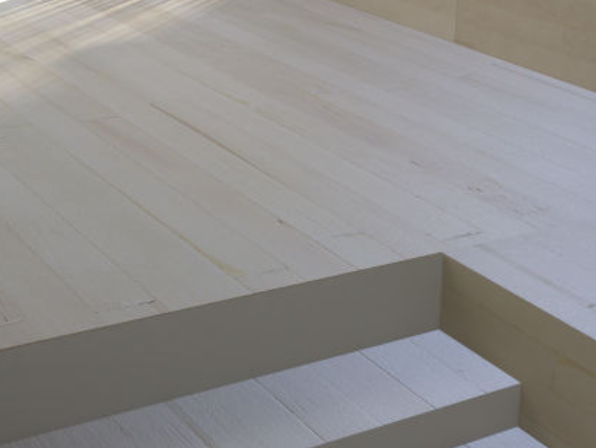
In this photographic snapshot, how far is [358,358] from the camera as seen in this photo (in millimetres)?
2611

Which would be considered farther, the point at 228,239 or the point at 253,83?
the point at 253,83

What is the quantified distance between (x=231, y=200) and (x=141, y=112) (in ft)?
2.49

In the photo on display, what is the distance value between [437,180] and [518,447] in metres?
0.83

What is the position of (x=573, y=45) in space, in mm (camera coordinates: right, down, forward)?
(874, -561, 3996)

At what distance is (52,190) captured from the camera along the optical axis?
2.99m

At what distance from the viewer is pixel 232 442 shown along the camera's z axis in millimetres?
2312

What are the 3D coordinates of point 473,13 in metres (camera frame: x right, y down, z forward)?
(0.61, -0.73, 4.42)

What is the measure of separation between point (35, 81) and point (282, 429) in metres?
1.87

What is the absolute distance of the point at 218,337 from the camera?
2.46 m

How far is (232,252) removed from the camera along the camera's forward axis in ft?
8.73

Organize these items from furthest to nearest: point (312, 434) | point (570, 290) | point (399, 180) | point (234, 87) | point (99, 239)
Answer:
1. point (234, 87)
2. point (399, 180)
3. point (99, 239)
4. point (570, 290)
5. point (312, 434)

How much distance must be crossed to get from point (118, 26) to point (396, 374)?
2.46m

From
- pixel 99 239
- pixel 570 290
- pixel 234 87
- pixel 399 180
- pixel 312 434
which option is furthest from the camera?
pixel 234 87

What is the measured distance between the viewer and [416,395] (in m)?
2.47

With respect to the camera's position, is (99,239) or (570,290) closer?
(570,290)

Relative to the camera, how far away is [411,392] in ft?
8.15

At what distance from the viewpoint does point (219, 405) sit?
7.98 feet

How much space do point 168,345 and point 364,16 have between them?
278 centimetres

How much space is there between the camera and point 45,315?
238 cm

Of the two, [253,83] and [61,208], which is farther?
[253,83]

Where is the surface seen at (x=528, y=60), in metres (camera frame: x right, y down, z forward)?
(0.77, -0.54, 4.21)

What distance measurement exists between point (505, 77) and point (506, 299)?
1719mm
